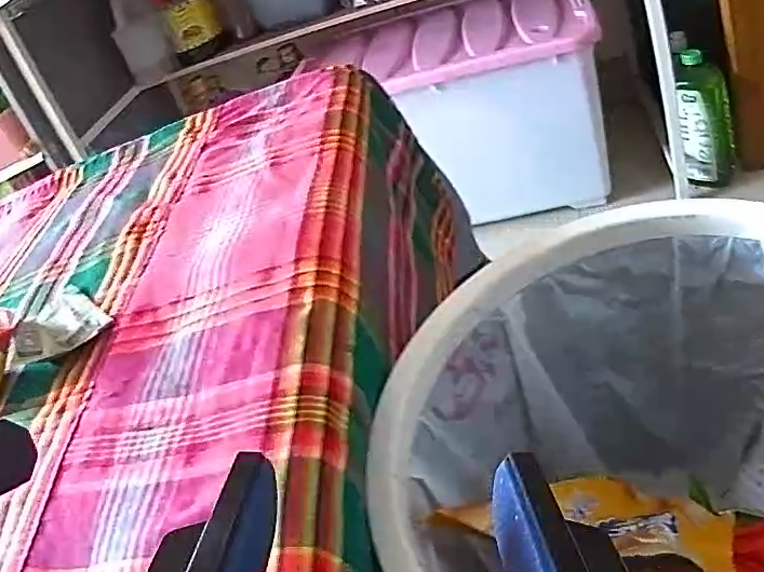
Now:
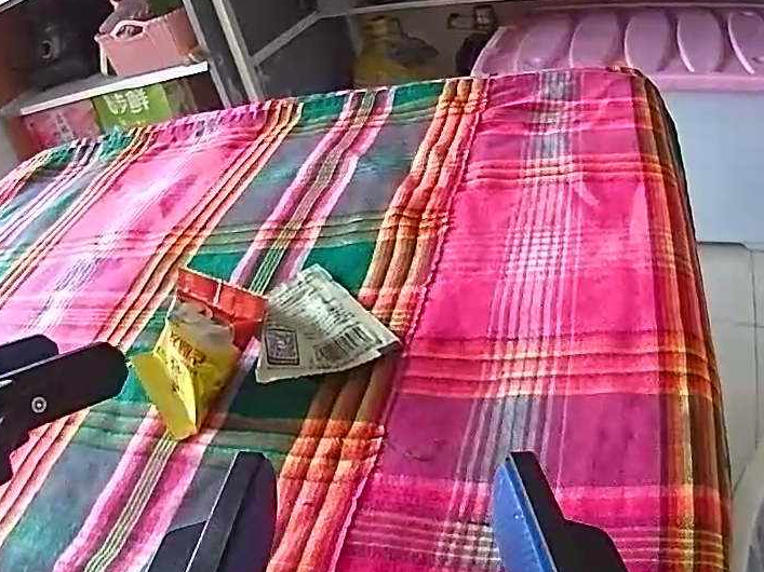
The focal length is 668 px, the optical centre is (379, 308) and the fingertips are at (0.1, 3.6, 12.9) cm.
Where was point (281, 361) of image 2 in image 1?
[28, 354]
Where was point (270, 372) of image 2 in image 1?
[20, 362]
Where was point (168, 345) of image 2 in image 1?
out of view
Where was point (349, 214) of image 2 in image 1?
[98, 242]
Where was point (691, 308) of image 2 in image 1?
[333, 238]
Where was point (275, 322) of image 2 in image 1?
[25, 328]
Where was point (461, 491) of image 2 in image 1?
[137, 410]
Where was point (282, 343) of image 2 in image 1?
[29, 341]
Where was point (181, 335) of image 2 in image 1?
out of view
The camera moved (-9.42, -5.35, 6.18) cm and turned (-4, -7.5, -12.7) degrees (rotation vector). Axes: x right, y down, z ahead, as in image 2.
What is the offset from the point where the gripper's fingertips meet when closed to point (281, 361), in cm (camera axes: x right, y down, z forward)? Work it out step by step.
Same point in image 1: (28, 354)
Lens distortion: too large to triangulate
Depth ≈ 25.4 cm
Right of the camera = (x − centre x) × depth / focal length = (281 − 379) × 25.4 / 668 = -3.7 cm
Down from the camera = (y − centre y) × depth / focal length = (361 − 308) × 25.4 / 668 = 2.0 cm
Offset = (right, down, depth) − fingertips = (-3.7, 2.0, 25.4) − (0.1, 3.6, 12.9) = (-3.8, -1.6, 12.5) cm
Between the fingers? no
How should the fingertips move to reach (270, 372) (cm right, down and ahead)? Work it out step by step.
Same point in image 1: (20, 362)
Lens distortion: too large to triangulate
Depth ≈ 24.8 cm
Right of the camera = (x − centre x) × depth / focal length = (270 − 379) × 24.8 / 668 = -4.0 cm
Down from the camera = (y − centre y) × depth / focal length = (372 − 308) × 24.8 / 668 = 2.4 cm
Offset = (right, down, depth) − fingertips = (-4.0, 2.4, 24.8) − (0.1, 3.6, 12.9) = (-4.1, -1.2, 11.9) cm
Between the fingers? no
